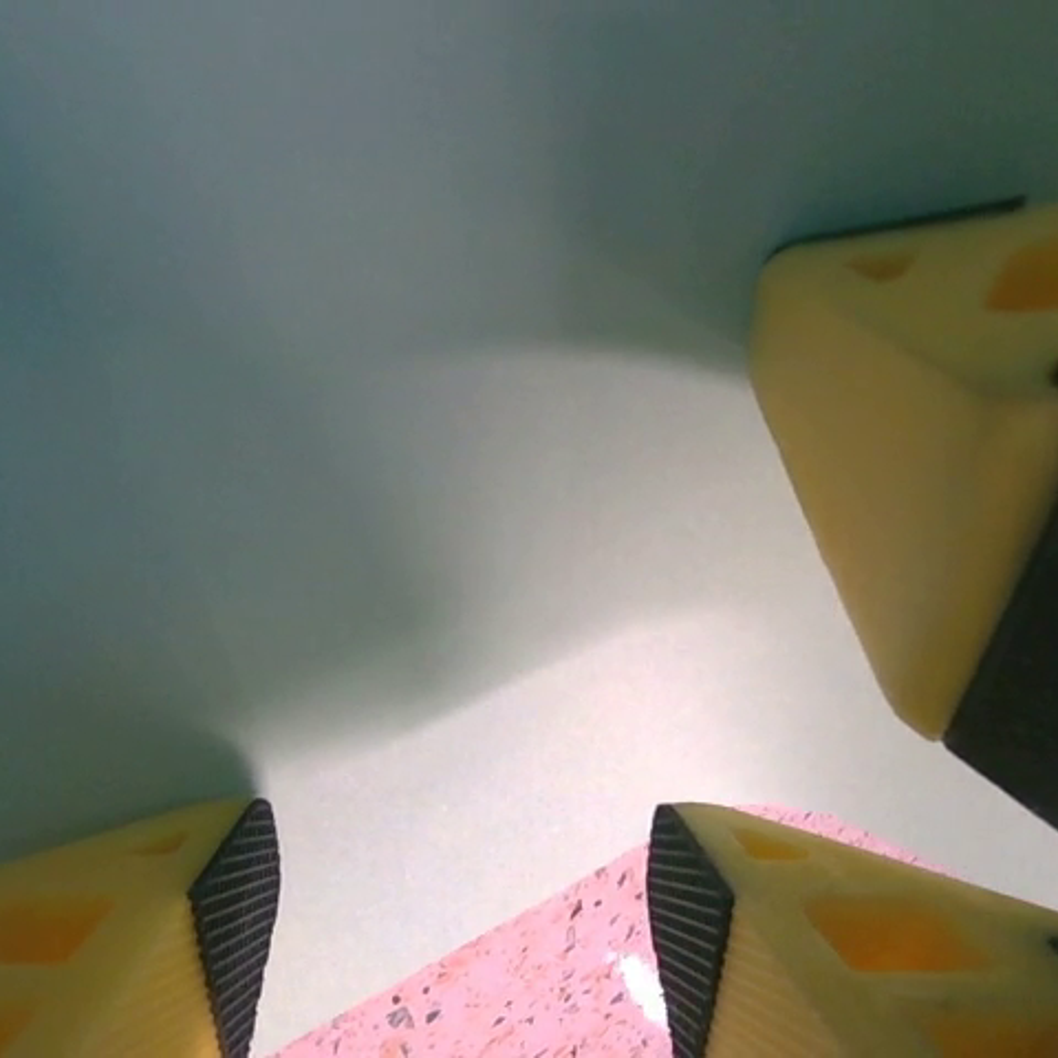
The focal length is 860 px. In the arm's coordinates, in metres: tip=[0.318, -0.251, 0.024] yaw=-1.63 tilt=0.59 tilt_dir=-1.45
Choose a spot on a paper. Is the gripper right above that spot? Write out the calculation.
Paper: pixel (406, 441)
Going straight down, the gripper lands at: (406, 783)
Error right in the image ≈ 0.001 m
Error up in the image ≈ 0.042 m
Image right, in the arm's axes = (cos(yaw), sin(yaw)) = (cos(-1.63), sin(-1.63)) = (-0.059, -0.998)
Image up, in the arm's axes = (-sin(yaw), cos(yaw)) = (0.998, -0.059)
Move = error right × image right + error up × image up = 0.001 × (-0.059, -0.998) + 0.042 × (0.998, -0.059) = (0.042, -0.003) m
New position = tip + move = (0.318, -0.251) + (0.042, -0.003) = (0.360, -0.254) m
Distance to move = √(0.042² + (-0.003)²) = 0.042 m
Lined up (within 0.02 m)? 0.042 ≥ 0.02, so no
